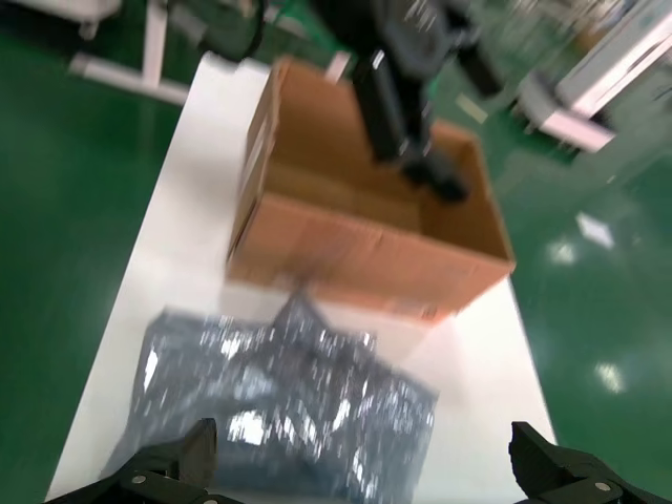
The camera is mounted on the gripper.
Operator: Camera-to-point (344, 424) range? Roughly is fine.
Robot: about 441 mm
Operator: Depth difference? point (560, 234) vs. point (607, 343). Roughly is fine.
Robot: about 377 mm
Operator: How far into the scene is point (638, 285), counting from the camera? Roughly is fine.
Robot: about 2448 mm
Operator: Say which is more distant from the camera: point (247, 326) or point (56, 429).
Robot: point (56, 429)
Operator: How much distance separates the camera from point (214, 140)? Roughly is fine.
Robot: about 617 mm
